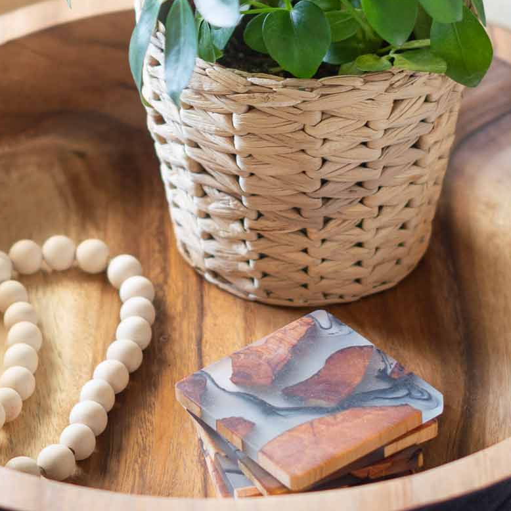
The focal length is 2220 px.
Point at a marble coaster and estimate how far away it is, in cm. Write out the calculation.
Pixel: (312, 402)
Edge pixels: (177, 396), (440, 404)
Span in pixels = √((440 − 177)² + (404 − 396)²) = 263 px
True span ≈ 10.8 cm
Depth = focal length × true span / span in pixels = 2220 × 10.8 / 263 = 91.2 cm
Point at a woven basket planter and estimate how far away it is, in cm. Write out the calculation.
Pixel: (303, 177)
Edge pixels: (162, 169), (441, 183)
Span in pixels = √((441 − 162)² + (183 − 169)²) = 279 px
True span ≈ 12.4 cm
Depth = focal length × true span / span in pixels = 2220 × 12.4 / 279 = 98.7 cm
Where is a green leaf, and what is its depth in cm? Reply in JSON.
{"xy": [144, 31], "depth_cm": 88.2}
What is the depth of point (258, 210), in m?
0.997
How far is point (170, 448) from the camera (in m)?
0.978
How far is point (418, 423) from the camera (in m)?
0.904
